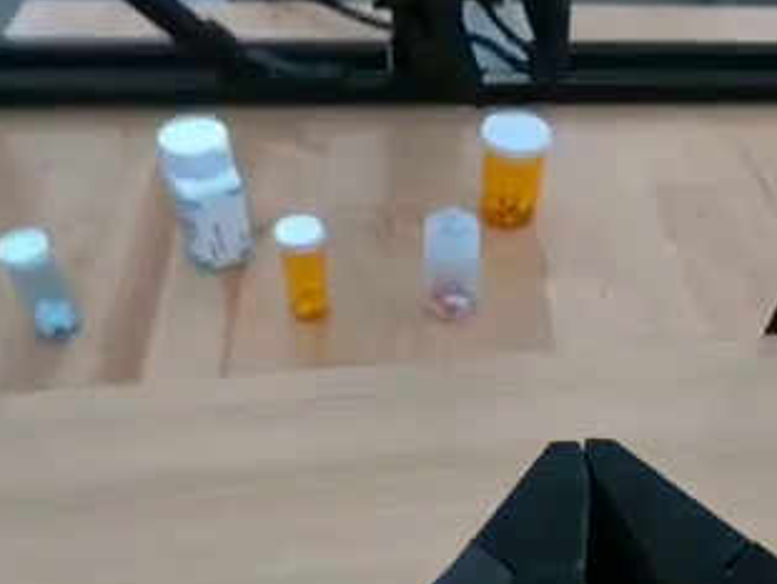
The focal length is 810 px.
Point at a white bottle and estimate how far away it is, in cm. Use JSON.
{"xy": [191, 139], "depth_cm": 46.0}
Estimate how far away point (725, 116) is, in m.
0.676
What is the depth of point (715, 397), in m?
0.403
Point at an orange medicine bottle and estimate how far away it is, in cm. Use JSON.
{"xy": [299, 229], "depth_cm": 44.4}
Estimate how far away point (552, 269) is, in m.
0.529
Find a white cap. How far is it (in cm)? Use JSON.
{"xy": [515, 131], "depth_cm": 51.9}
